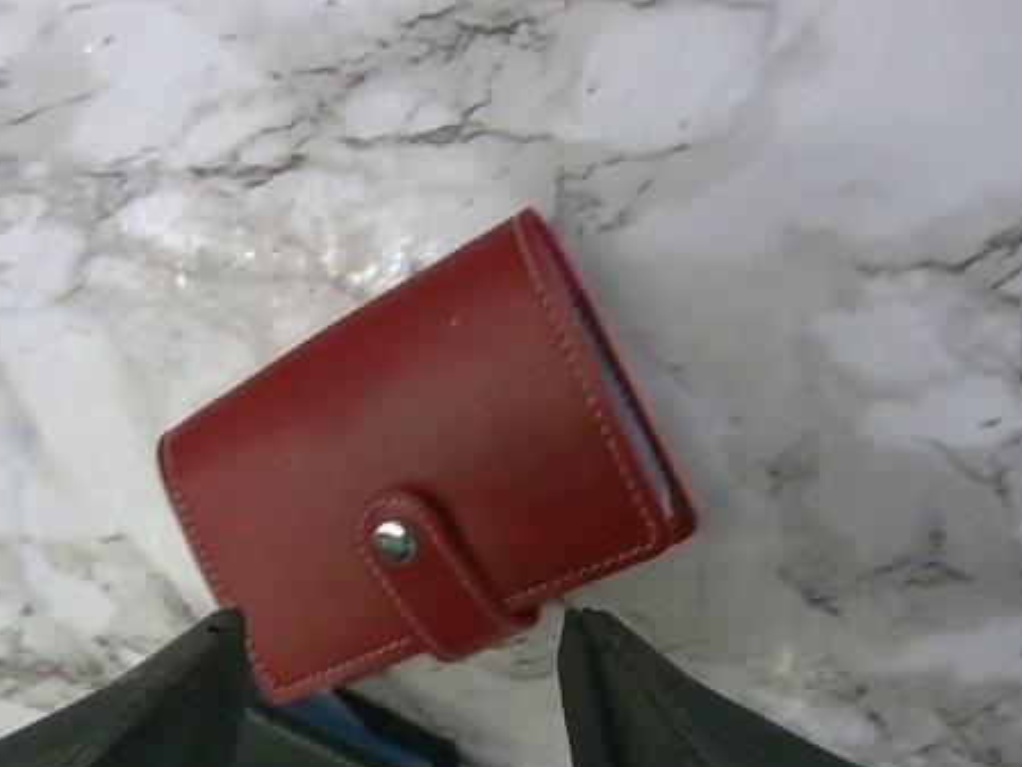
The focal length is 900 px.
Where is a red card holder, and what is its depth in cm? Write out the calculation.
Position in the image: (444, 463)
Edge pixels: (332, 325), (504, 636)
Apparent size = sqrt((504 - 332)**2 + (636 - 325)**2) = 355 px
Actual size ~ 7.7 cm
Depth = focal length * actual size / apparent size = 900 * 7.7 / 355 = 19.5 cm
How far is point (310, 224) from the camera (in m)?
0.21
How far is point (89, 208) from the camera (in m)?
0.23
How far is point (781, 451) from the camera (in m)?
0.18
